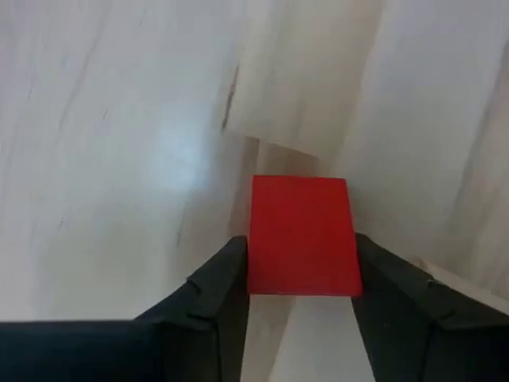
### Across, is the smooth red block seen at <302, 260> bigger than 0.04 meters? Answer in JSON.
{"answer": false}

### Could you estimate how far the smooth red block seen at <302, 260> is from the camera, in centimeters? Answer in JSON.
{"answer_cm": 9}

